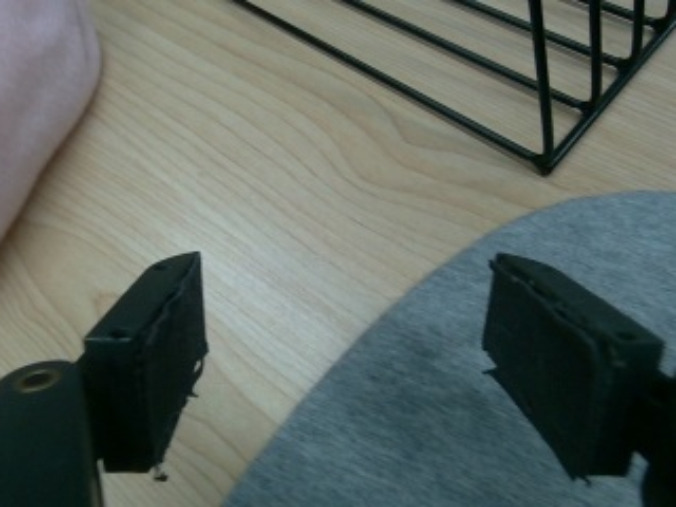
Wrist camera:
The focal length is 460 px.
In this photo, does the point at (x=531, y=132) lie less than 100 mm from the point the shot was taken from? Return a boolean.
False
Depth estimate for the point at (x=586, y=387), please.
69 mm
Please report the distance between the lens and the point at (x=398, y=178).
173 mm
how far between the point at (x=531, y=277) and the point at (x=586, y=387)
23 mm
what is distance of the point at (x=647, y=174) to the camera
170 mm
